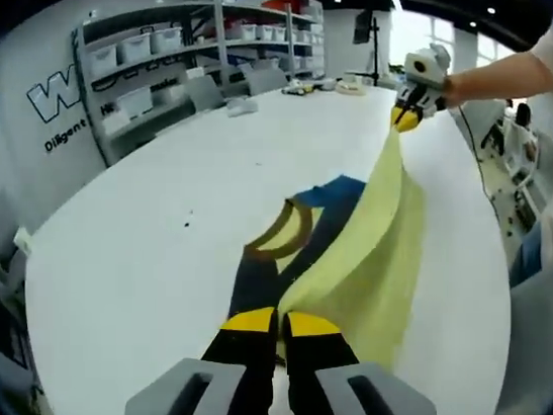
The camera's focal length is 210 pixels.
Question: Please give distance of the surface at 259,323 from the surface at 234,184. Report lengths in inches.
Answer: 14.9 inches

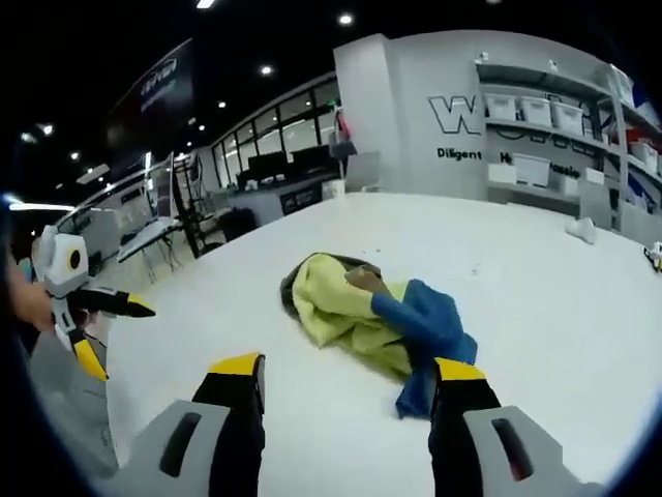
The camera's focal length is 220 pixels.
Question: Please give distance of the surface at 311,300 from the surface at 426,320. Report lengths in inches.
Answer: 6.0 inches

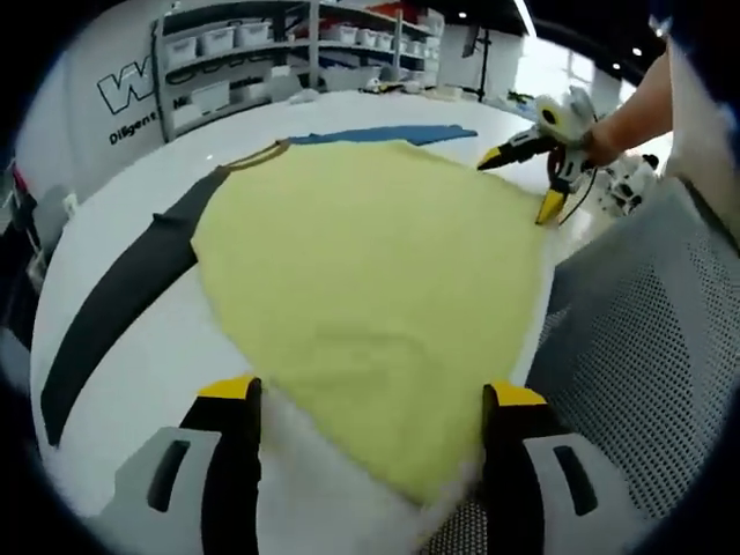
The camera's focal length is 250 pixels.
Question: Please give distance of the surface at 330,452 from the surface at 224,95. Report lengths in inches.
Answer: 102.2 inches

